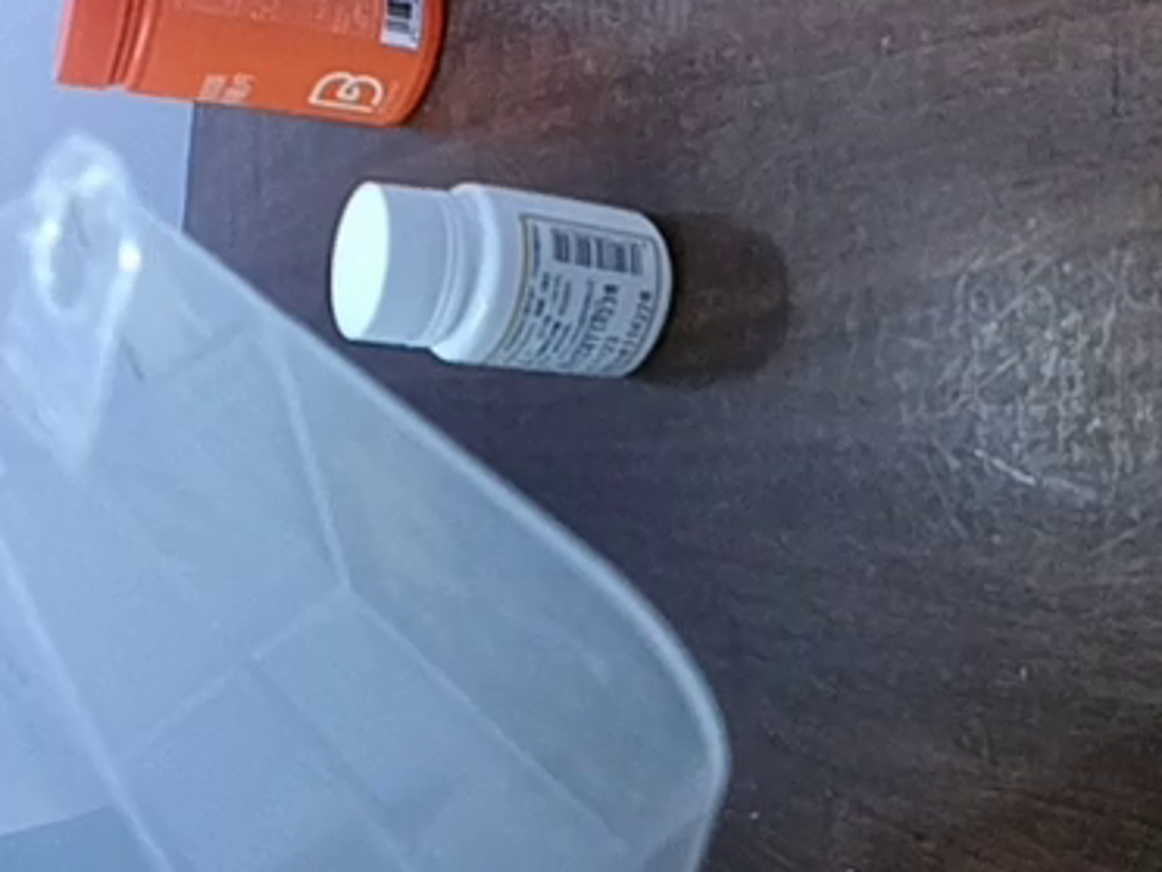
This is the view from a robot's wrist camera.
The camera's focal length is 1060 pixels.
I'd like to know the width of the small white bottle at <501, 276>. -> 0.031 m
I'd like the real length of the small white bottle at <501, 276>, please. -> 0.064 m
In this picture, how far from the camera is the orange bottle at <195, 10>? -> 0.244 m
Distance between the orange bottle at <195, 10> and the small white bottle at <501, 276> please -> 0.144 m
